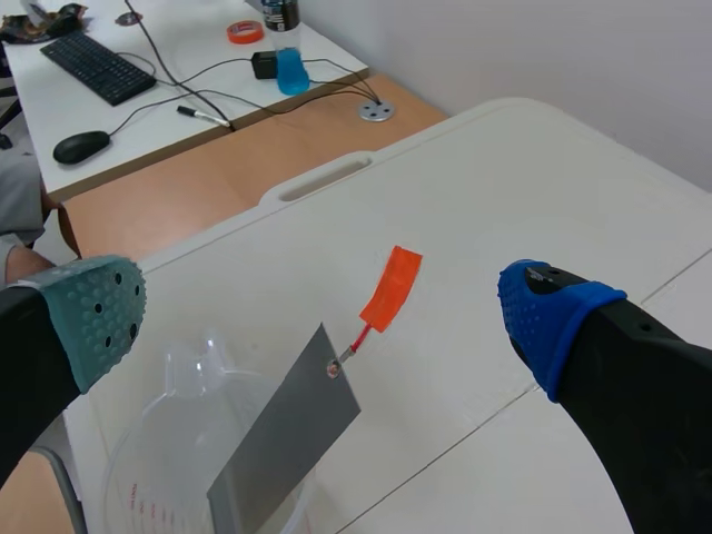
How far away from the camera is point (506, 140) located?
46.4 centimetres

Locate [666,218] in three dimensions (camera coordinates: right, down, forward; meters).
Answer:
(0.275, -0.041, 0.389)

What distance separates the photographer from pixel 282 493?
0.641 ft

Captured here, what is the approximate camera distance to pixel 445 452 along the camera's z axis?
28.1 centimetres

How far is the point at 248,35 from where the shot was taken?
3.530ft

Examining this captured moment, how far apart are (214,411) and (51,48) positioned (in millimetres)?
1231

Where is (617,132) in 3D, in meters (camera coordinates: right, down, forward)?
(0.342, -0.176, 0.577)

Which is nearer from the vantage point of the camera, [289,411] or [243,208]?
[289,411]

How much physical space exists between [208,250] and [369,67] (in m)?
0.764

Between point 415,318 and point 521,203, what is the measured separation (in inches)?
6.42

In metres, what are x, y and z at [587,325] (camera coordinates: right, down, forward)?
(0.045, 0.012, 0.086)

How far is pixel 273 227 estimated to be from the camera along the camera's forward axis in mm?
398

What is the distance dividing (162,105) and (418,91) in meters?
0.540

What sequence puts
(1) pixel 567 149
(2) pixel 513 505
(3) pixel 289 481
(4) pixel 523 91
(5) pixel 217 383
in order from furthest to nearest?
(4) pixel 523 91 > (1) pixel 567 149 > (5) pixel 217 383 > (2) pixel 513 505 > (3) pixel 289 481

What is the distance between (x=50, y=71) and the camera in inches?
40.76

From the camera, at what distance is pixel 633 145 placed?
567 mm

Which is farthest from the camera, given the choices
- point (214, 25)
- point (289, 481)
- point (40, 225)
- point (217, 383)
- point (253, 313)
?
point (214, 25)

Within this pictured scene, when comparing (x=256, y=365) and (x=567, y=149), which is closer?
(x=256, y=365)

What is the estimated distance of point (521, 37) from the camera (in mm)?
627

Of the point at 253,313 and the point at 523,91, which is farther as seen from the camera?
the point at 523,91

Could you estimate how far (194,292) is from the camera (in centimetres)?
35.7

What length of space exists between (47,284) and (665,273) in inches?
16.23
